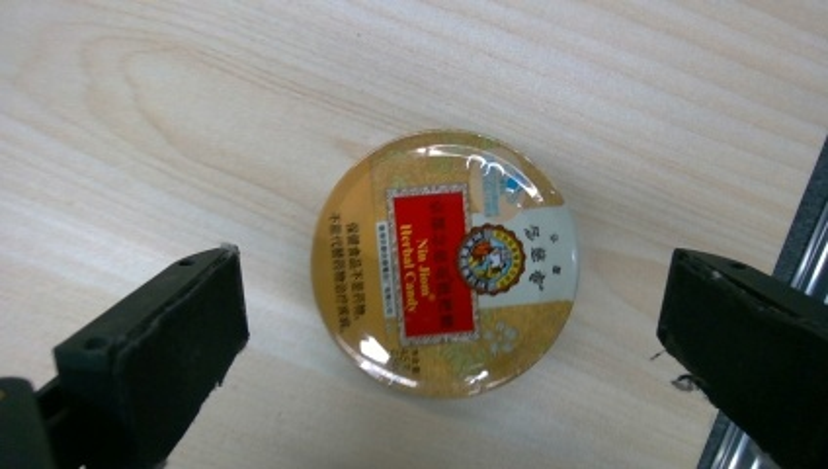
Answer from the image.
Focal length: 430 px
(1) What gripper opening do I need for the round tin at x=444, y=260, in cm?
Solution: 6.8
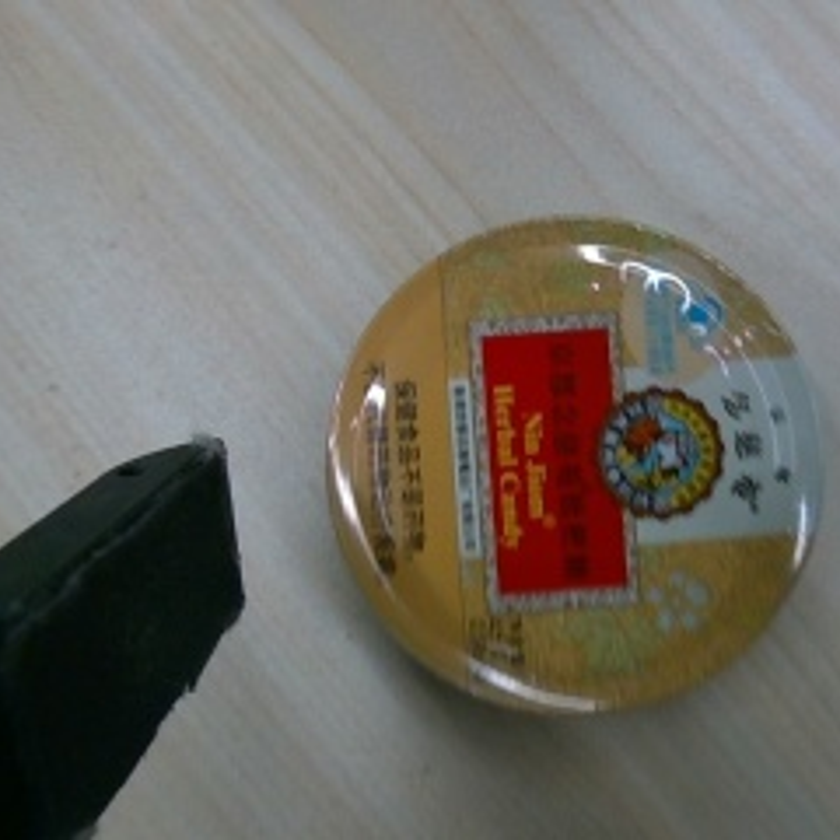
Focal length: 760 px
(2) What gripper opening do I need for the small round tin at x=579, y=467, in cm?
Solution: 6.8
